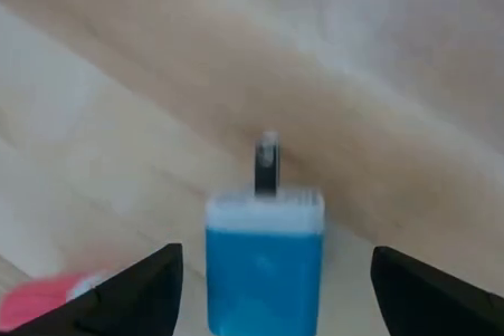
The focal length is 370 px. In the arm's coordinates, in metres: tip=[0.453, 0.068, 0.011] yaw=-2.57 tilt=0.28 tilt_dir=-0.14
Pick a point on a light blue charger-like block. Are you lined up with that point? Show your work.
Light blue charger-like block: at (265, 230)
Going straight down, the gripper lands at: (280, 260)
Error right in the image ≈ -0.003 m
Error up in the image ≈ 0.012 m
Image right, in the arm's axes = (cos(yaw), sin(yaw)) = (cos(-2.57), sin(-2.57)) = (-0.841, -0.541)
Image up, in the arm's axes = (-sin(yaw), cos(yaw)) = (0.541, -0.841)
Move = error right · image right + error up · image up = -0.003 · (-0.841, -0.541) + 0.012 · (0.541, -0.841) = (0.009, -0.008) m
Target = tip + move = (0.453, 0.068) + (0.009, -0.008) = (0.462, 0.060) m
Length of the move = √(0.009² + (-0.008)²) = 0.012 m
Lined up (within 0.02 m)? 0.012 < 0.02, so yes
